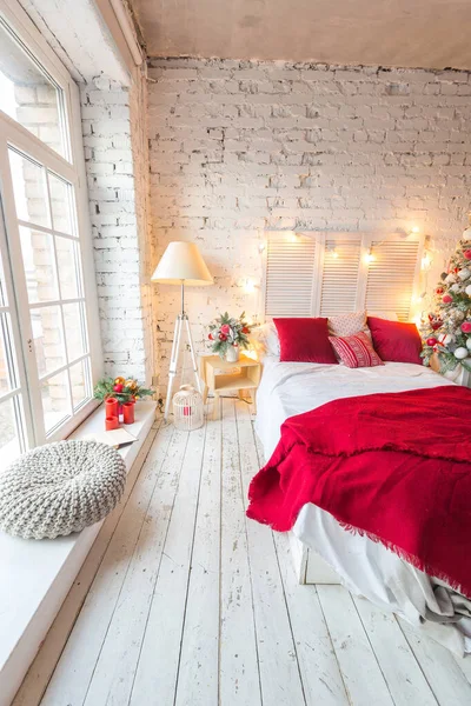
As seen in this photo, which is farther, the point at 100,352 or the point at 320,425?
the point at 100,352

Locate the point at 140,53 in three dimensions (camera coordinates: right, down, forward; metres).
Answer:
(-0.69, -2.19, 2.19)

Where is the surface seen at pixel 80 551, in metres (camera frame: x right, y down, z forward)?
(-0.65, 0.83, 1.25)

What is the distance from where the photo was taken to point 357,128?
8.60 feet

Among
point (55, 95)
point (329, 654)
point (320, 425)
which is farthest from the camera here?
point (55, 95)

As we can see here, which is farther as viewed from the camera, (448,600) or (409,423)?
(409,423)

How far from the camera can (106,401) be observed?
2.05 meters

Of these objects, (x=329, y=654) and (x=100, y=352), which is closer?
(x=329, y=654)

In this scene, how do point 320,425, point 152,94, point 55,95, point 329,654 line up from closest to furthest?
1. point 329,654
2. point 320,425
3. point 55,95
4. point 152,94

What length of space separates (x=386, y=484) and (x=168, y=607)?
3.07 ft

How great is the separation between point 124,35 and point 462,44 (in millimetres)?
2453

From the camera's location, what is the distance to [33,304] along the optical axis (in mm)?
1600

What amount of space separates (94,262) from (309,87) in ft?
7.61

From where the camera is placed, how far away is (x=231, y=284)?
9.45 feet

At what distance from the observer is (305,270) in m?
2.86

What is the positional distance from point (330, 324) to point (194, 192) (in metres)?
1.70

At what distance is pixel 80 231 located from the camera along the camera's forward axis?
2076mm

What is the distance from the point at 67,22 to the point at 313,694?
297 cm

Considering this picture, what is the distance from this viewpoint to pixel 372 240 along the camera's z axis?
2.81m

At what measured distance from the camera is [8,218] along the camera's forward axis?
4.58 feet

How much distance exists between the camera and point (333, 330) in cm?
270

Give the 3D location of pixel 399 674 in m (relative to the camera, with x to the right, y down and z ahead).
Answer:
(0.53, 1.03, 0.96)

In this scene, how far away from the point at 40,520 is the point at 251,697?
0.90 metres
